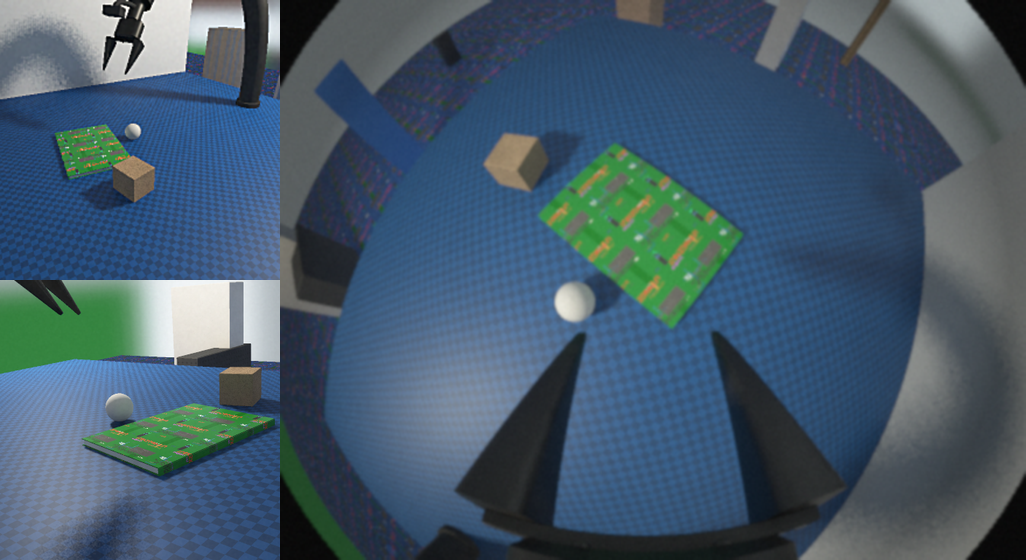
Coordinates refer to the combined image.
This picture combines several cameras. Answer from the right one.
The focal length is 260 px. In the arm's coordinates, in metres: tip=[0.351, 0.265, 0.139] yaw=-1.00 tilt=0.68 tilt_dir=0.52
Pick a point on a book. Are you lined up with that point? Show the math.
Book: at (642, 231)
Spot straight below the gripper: (642, 334)
Error right in the image ≈ 0.000 m
Error up in the image ≈ 0.127 m
Image right, in the arm's axes = (cos(yaw), sin(yaw)) = (cos(-1.00), sin(-1.00)) = (0.540, -0.841)
Image up, in the arm's axes = (-sin(yaw), cos(yaw)) = (0.841, 0.540)
Move = error right * image right + error up * image up = 0.000 * (0.540, -0.841) + 0.127 * (0.841, 0.540) = (0.107, 0.069) m
Target = tip + move = (0.351, 0.265) + (0.107, 0.069) = (0.458, 0.334) m
Length of the move = sqrt(0.107^2 + 0.069^2) = 0.127 m
Lined up (within 0.02 m)? 0.127 >= 0.02, so no
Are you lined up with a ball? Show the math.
Ball: at (575, 300)
Spot straight below the gripper: (642, 334)
Error right in the image ≈ -0.073 m
Error up in the image ≈ 0.035 m
Image right, in the arm's axes = (cos(yaw), sin(yaw)) = (cos(-1.00), sin(-1.00)) = (0.540, -0.841)
Image up, in the arm's axes = (-sin(yaw), cos(yaw)) = (0.841, 0.540)
Move = error right * image right + error up * image up = -0.073 * (0.540, -0.841) + 0.035 * (0.841, 0.540) = (-0.010, 0.080) m
Target = tip + move = (0.351, 0.265) + (-0.010, 0.080) = (0.341, 0.345) m
Length of the move = sqrt((-0.010)^2 + 0.080^2) = 0.081 m
Lined up (within 0.02 m)? 0.081 >= 0.02, so no
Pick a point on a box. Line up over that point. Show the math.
Box: at (518, 160)
Spot straight below the gripper: (642, 334)
Error right in the image ≈ -0.166 m
Error up in the image ≈ 0.215 m
Image right, in the arm's axes = (cos(yaw), sin(yaw)) = (cos(-1.00), sin(-1.00)) = (0.540, -0.841)
Image up, in the arm's axes = (-sin(yaw), cos(yaw)) = (0.841, 0.540)
Move = error right * image right + error up * image up = -0.166 * (0.540, -0.841) + 0.215 * (0.841, 0.540) = (0.091, 0.256) m
Target = tip + move = (0.351, 0.265) + (0.091, 0.256) = (0.442, 0.521) m
Length of the move = sqrt(0.091^2 + 0.256^2) = 0.272 m
Lined up to begin with (within 0.02 m)? 0.272 >= 0.02, so no
